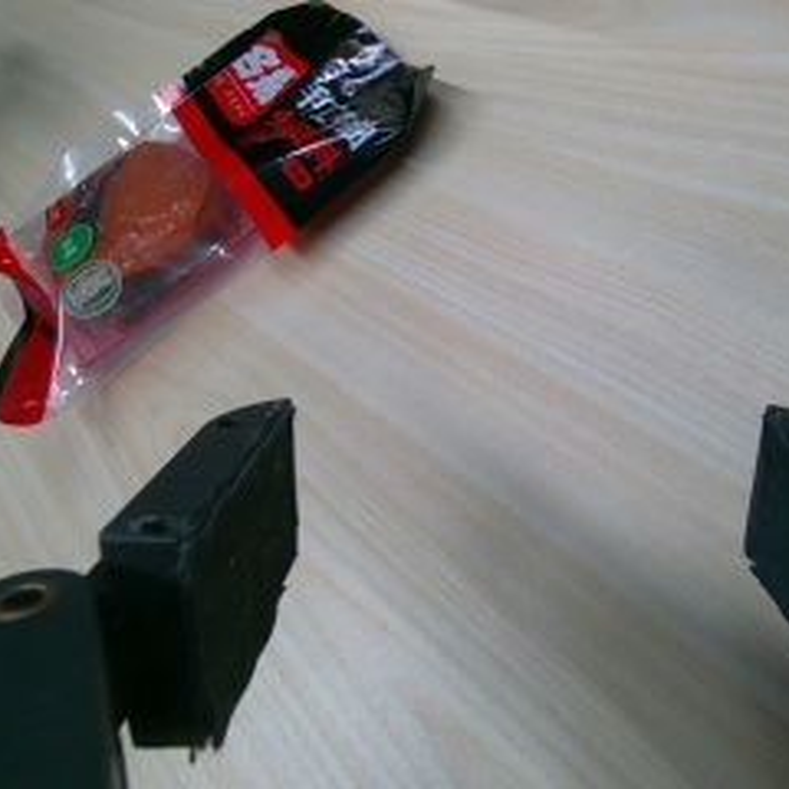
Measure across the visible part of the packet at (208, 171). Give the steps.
True size ~ 13.8 cm
Opposite edges: (24, 314), (378, 41)
Size in the image = sqrt((378 - 24)**2 + (314 - 41)**2) = 447 px
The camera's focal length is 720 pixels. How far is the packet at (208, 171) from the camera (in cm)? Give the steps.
Distance from the camera = focal length * true size / size in the image = 720 * 13.8 / 447 = 22.2 cm
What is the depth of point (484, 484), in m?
0.147
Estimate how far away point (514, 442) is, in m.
0.149
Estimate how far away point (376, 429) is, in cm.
16.5
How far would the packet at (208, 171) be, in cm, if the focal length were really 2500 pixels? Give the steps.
Distance from the camera = focal length * true size / size in the image = 2500 * 13.8 / 447 = 77.2 cm
